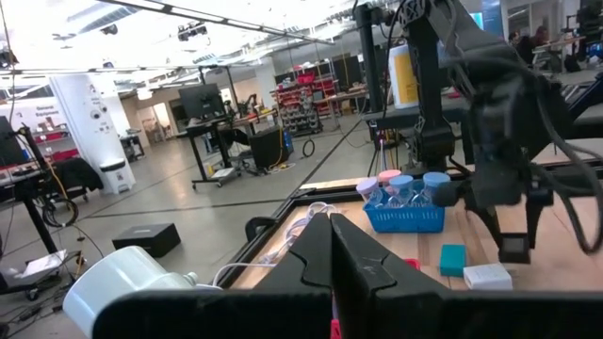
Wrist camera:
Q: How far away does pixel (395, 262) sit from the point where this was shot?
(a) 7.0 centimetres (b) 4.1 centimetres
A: (a) 7.0 centimetres
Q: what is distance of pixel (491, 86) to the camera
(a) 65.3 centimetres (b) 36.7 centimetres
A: (b) 36.7 centimetres
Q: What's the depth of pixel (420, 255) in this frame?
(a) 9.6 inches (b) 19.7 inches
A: (b) 19.7 inches
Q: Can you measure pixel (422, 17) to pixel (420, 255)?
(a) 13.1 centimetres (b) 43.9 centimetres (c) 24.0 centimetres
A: (b) 43.9 centimetres
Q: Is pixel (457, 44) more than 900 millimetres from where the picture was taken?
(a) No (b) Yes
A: (a) No
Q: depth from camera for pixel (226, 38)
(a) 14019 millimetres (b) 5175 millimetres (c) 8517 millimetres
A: (b) 5175 millimetres
